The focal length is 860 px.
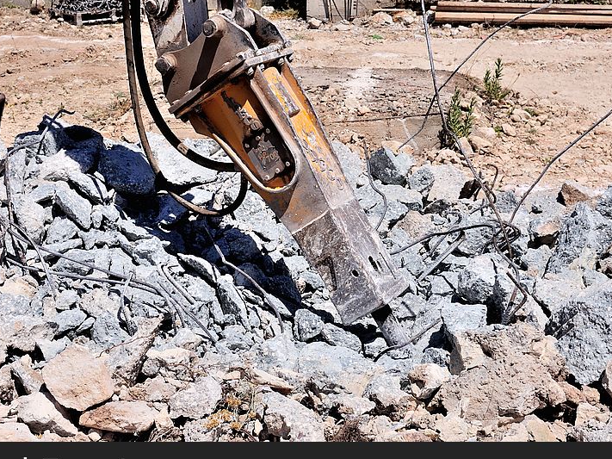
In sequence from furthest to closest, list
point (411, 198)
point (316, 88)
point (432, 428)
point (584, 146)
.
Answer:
point (316, 88) > point (584, 146) > point (411, 198) > point (432, 428)

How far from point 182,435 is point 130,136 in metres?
4.48

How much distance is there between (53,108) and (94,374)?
5816 millimetres

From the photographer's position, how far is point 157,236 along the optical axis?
491 centimetres

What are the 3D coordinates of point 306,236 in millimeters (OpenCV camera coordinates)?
(4, 34, 4294)

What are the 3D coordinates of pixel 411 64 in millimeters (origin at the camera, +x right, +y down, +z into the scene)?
(1361, -2142, 11119)

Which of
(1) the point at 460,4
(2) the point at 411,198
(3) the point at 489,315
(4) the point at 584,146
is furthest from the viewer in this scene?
(1) the point at 460,4

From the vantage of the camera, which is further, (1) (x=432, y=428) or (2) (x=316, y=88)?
(2) (x=316, y=88)

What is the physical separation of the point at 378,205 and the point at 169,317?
1750 mm

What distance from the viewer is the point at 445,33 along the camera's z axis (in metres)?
13.0

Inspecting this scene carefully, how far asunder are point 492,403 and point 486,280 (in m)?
0.85

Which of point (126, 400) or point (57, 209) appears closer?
point (126, 400)

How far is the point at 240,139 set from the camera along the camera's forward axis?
14.3 ft

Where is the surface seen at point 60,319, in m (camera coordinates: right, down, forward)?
(-1.19, 0.43, 4.19)

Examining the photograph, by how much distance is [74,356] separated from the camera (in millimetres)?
3593

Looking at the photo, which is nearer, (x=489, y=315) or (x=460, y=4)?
(x=489, y=315)

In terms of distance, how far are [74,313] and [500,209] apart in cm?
276

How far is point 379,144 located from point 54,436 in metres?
5.06

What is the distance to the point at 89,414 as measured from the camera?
3.53 metres

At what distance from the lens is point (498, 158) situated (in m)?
7.82

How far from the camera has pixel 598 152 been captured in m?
8.03

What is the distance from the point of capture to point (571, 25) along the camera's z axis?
13.0 metres

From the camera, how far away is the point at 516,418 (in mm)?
3648
